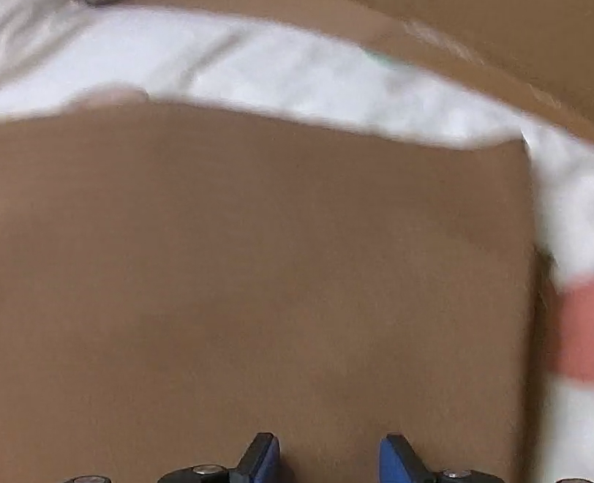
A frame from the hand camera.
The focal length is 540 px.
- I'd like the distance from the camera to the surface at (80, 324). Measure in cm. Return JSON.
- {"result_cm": 21.0}
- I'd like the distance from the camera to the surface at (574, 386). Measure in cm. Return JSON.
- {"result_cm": 16.9}
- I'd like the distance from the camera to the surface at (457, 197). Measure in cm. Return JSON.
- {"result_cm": 21.8}
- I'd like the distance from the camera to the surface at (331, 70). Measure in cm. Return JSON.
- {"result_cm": 31.1}
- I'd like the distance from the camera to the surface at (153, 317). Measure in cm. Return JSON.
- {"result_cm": 20.6}
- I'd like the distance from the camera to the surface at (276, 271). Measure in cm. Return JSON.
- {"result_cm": 21.1}
